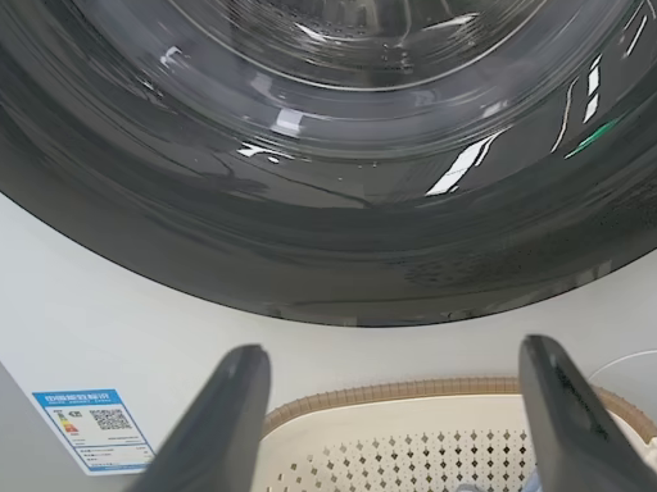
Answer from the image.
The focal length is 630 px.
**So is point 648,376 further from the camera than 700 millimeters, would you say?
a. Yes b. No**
b. No

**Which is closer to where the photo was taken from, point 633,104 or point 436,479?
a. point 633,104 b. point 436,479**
a. point 633,104

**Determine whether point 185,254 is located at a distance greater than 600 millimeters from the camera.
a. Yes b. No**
b. No

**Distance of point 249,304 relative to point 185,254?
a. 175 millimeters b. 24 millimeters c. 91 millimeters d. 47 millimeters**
d. 47 millimeters

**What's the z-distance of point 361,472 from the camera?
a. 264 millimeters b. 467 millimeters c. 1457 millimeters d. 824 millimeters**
b. 467 millimeters

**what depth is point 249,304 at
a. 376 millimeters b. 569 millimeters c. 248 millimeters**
a. 376 millimeters

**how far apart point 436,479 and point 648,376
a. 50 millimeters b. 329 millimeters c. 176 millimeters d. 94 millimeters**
c. 176 millimeters

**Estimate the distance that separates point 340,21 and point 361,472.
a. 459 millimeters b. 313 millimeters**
b. 313 millimeters

